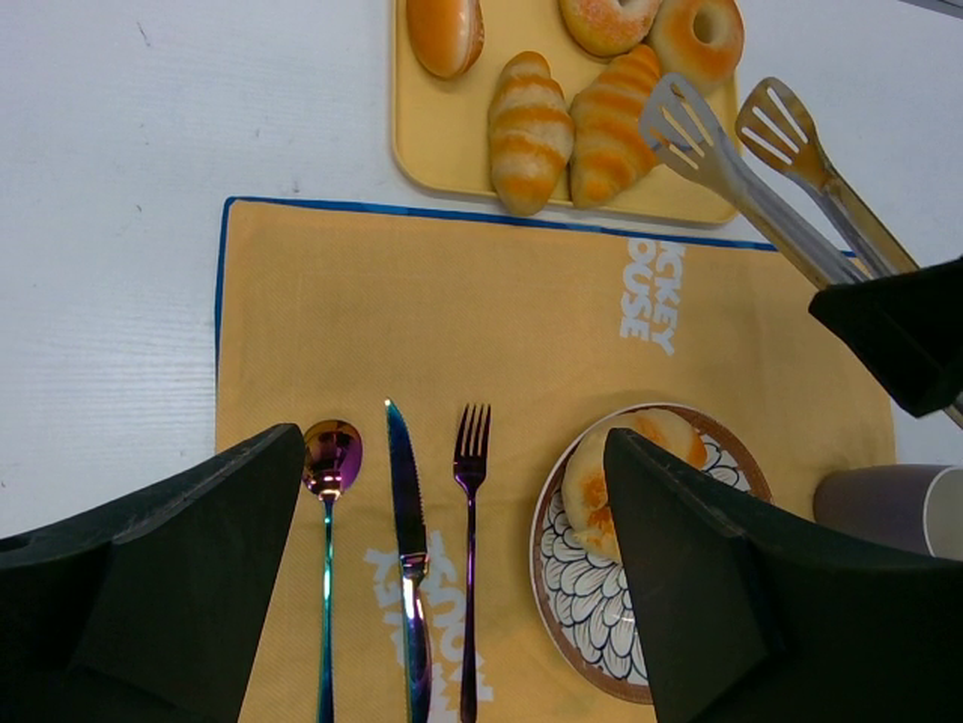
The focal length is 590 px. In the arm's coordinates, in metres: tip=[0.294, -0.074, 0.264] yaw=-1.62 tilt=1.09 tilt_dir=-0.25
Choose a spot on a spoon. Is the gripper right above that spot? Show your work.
Spoon: pixel (333, 443)
Where the gripper would land: (340, 457)
Gap right in the image ≈ -0.004 m
Gap up in the image ≈ 0.008 m
Image right, in the arm's axes = (cos(yaw), sin(yaw)) = (cos(-1.62), sin(-1.62)) = (-0.049, -0.999)
Image up, in the arm's axes = (-sin(yaw), cos(yaw)) = (0.999, -0.049)
Move = gap right × image right + gap up × image up = -0.004 × (-0.049, -0.999) + 0.008 × (0.999, -0.049) = (0.008, 0.004) m
New position = tip + move = (0.294, -0.074) + (0.008, 0.004) = (0.302, -0.070) m
Distance to move = √(0.008² + 0.004²) = 0.009 m
Lined up (within 0.02 m)? 0.009 < 0.02, so yes
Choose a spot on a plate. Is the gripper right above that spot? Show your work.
Plate: pixel (580, 588)
Where the gripper would land: (340, 457)
Gap right in the image ≈ 0.170 m
Gap up in the image ≈ -0.090 m
Image right, in the arm's axes = (cos(yaw), sin(yaw)) = (cos(-1.62), sin(-1.62)) = (-0.049, -0.999)
Image up, in the arm's axes = (-sin(yaw), cos(yaw)) = (0.999, -0.049)
Move = gap right × image right + gap up × image up = 0.170 × (-0.049, -0.999) + (-0.090) × (0.999, -0.049) = (-0.098, -0.165) m
New position = tip + move = (0.294, -0.074) + (-0.098, -0.165) = (0.196, -0.239) m
Distance to move = √((-0.098)² + (-0.165)²) = 0.192 m
Lined up (within 0.02 m)? 0.192 ≥ 0.02, so no
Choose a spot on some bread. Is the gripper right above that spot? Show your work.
Bread: pixel (530, 124)
Where the gripper would land: (340, 457)
Gap right in the image ≈ 0.116 m
Gap up in the image ≈ 0.228 m
Image right, in the arm's axes = (cos(yaw), sin(yaw)) = (cos(-1.62), sin(-1.62)) = (-0.049, -0.999)
Image up, in the arm's axes = (-sin(yaw), cos(yaw)) = (0.999, -0.049)
Move = gap right × image right + gap up × image up = 0.116 × (-0.049, -0.999) + 0.228 × (0.999, -0.049) = (0.222, -0.127) m
New position = tip + move = (0.294, -0.074) + (0.222, -0.127) = (0.516, -0.201) m
Distance to move = √(0.222² + (-0.127)²) = 0.256 m
Lined up (within 0.02 m)? 0.256 ≥ 0.02, so no
